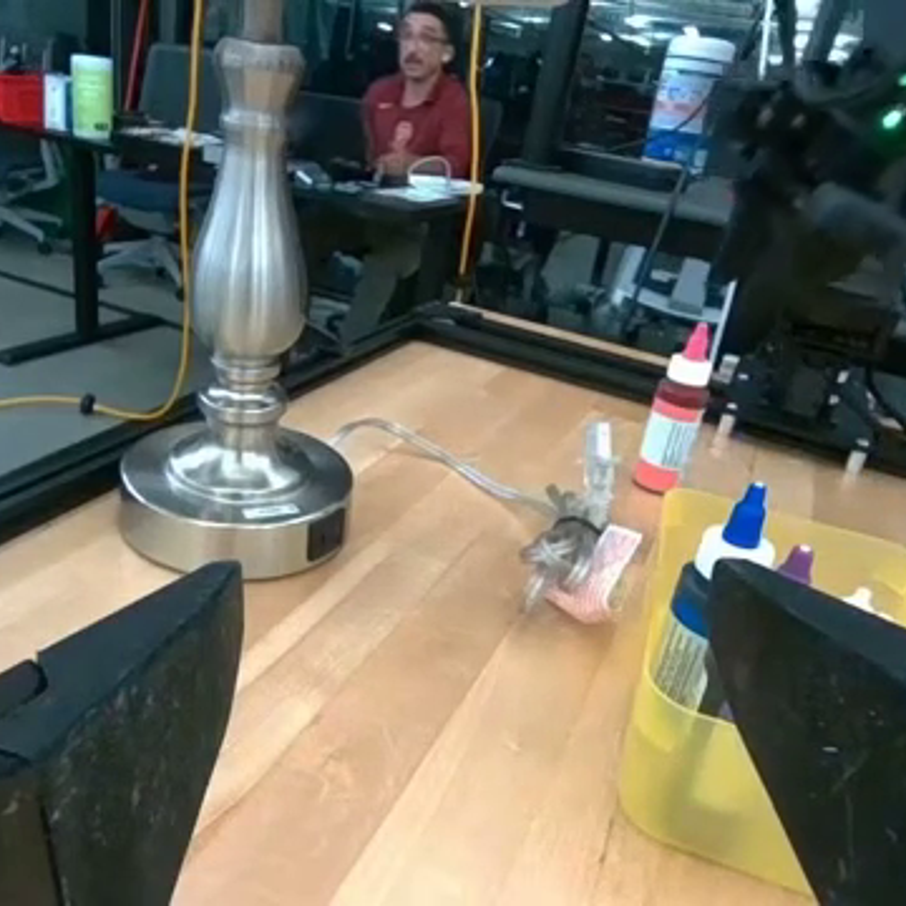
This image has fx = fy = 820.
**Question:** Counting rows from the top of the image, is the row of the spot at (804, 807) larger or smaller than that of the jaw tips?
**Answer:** larger

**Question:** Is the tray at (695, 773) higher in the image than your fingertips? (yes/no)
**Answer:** no

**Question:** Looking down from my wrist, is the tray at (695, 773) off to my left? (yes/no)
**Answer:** no

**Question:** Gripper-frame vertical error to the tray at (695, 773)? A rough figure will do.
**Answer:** down by 0.13 meters

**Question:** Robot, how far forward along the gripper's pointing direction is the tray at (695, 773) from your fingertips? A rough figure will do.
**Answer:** 0.12 meters

